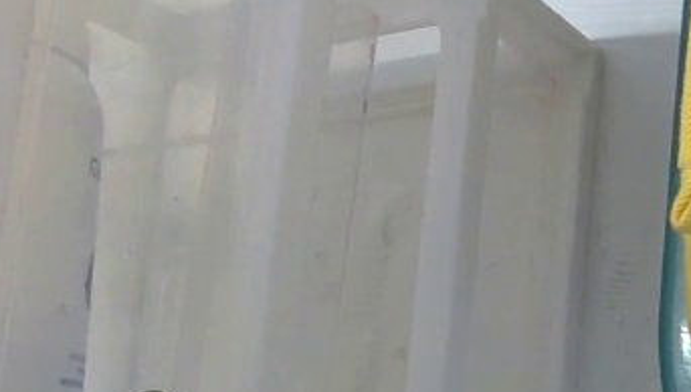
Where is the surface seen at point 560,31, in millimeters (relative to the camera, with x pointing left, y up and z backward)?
(-74, 56, -301)

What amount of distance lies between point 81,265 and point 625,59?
0.197 meters

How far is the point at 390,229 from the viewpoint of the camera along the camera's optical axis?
27.2cm

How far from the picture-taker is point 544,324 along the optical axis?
0.976 ft

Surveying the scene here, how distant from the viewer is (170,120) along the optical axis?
0.727 feet

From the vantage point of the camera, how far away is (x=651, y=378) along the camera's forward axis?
267mm

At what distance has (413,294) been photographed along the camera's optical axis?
10.49 inches

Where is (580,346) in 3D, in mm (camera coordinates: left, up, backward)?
(-80, -51, -287)

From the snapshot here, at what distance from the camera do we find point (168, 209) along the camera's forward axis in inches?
8.58

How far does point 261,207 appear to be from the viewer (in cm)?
21.5

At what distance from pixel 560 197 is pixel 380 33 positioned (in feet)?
0.279

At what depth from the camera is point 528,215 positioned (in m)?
0.311

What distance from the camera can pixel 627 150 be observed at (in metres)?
0.294

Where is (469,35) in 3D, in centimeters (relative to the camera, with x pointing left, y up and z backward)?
(-3.7, 4.7, -26.2)
